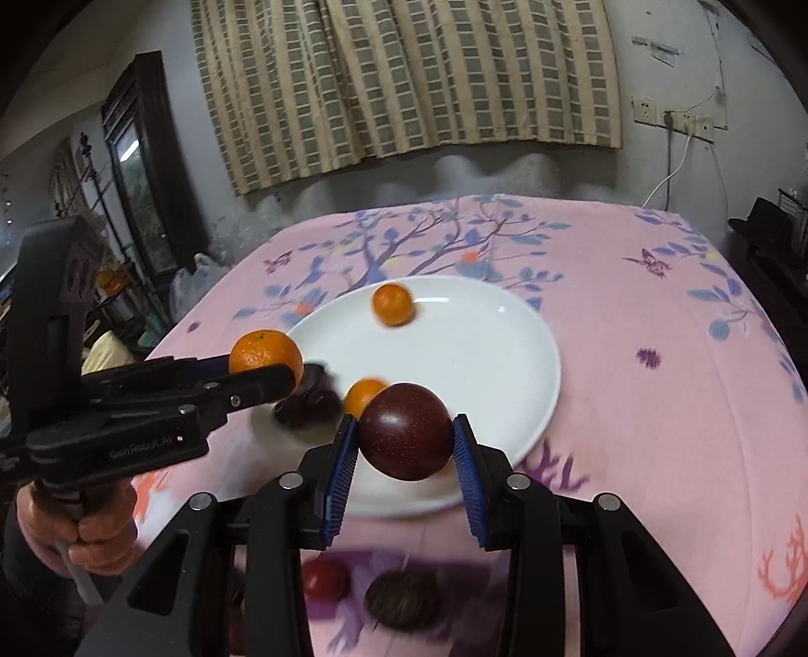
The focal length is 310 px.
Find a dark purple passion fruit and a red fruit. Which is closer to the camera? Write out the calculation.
Dark purple passion fruit: at (405, 437), depth ≈ 11.0 cm
Red fruit: at (326, 579), depth ≈ 13.6 cm
Depths: 11.0 < 13.6
Closer: dark purple passion fruit
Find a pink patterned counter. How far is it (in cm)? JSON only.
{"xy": [657, 364], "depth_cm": 20.8}
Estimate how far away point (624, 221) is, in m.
0.407
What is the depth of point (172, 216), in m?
1.097
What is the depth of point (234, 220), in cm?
126.1
